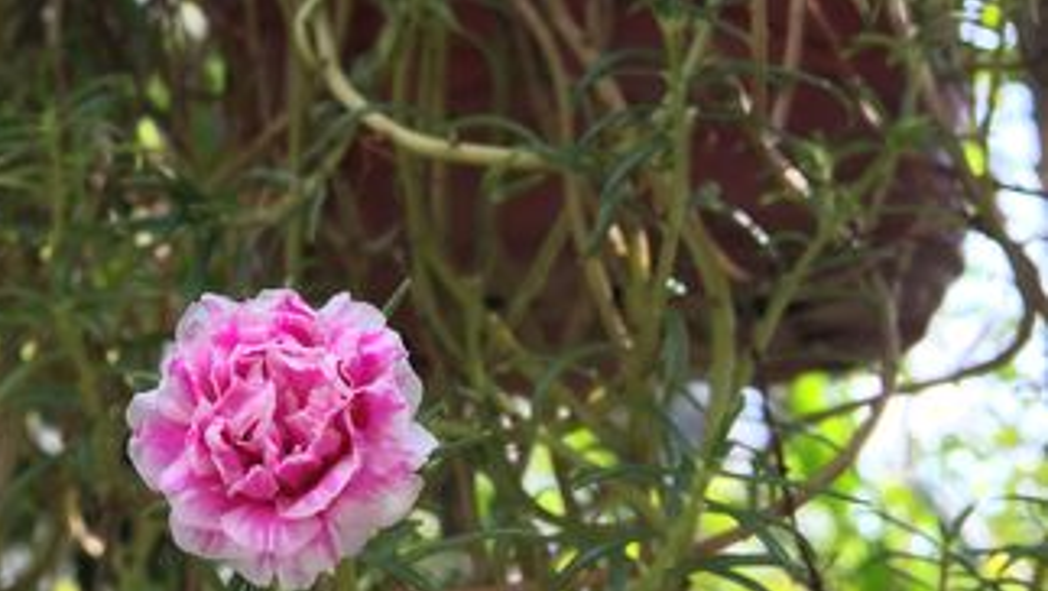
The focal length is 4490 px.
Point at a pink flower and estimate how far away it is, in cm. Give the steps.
Position in the image: (280, 433)
Edges: (189, 553), (374, 310)
Apparent size = √((374 - 189)² + (553 - 310)²) = 305 px
Physical size ≈ 4.4 cm
Distance from the camera = focal length · physical size / apparent size = 4490 · 4.4 / 305 = 64.8 cm
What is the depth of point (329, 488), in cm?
64.4
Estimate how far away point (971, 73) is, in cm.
81.2
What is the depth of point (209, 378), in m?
0.65
